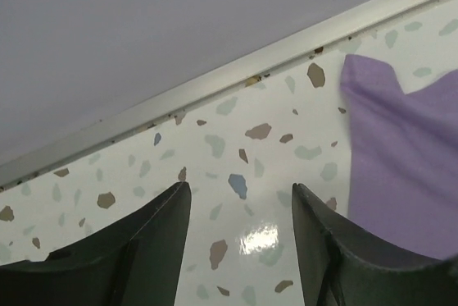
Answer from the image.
Q: hmm, the purple cloth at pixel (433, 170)... left of my hand or right? Answer in a sentence.
A: Relative to the gripper, the purple cloth is on the right.
Q: how far ahead along the gripper direction is the purple cloth
Answer in a sentence.
A: The axial distance from the jaws to the purple cloth is 4.1 cm.
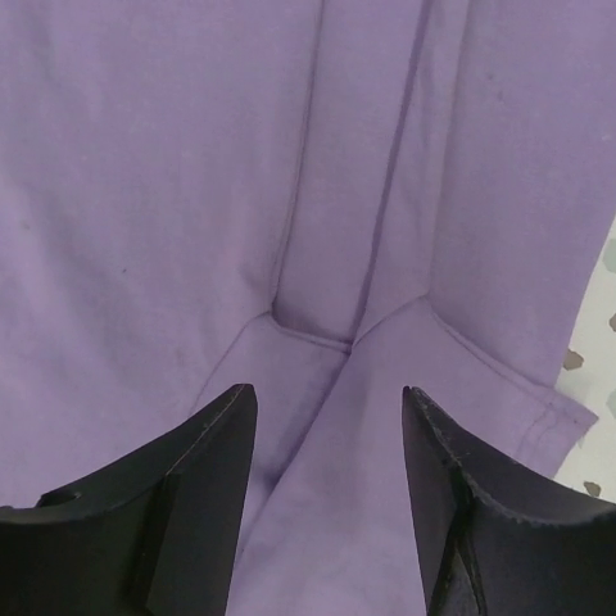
Q: how far ahead along the gripper direction is the lilac cloth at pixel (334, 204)
Answer in a sentence.
A: The axial distance from the jaws to the lilac cloth is 7.9 cm.
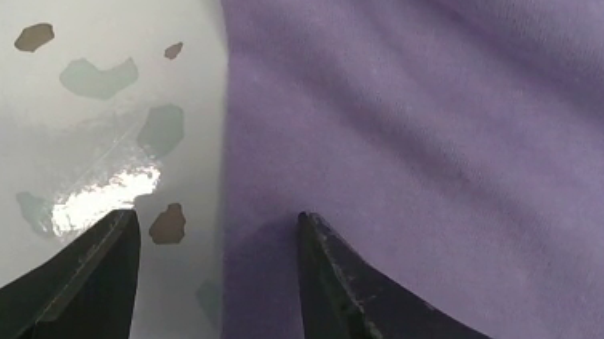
Q: how far ahead along the gripper direction is the purple cloth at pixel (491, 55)
Answer in a sentence.
A: The axial distance from the jaws to the purple cloth is 3.0 cm.
